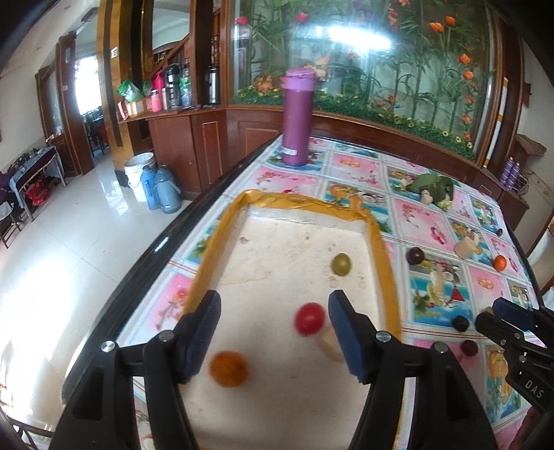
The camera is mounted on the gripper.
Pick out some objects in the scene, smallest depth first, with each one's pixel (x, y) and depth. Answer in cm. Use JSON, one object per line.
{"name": "orange fruit", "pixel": [228, 369], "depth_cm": 13.9}
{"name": "red tomato", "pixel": [309, 319], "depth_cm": 17.8}
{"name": "green olive", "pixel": [341, 264], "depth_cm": 23.4}
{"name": "white tray", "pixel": [272, 262], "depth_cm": 25.2}
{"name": "purple thermos bottle", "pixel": [300, 84], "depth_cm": 32.8}
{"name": "green plastic bag", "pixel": [130, 92], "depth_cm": 108.2}
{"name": "pink bottle", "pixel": [158, 83], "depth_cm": 118.5}
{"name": "pink bottle", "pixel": [157, 106], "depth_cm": 120.7}
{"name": "blue water jug", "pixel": [148, 176], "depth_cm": 133.7}
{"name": "blue water jug", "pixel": [165, 188], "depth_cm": 136.5}
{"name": "white bucket", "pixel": [133, 168], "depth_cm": 136.9}

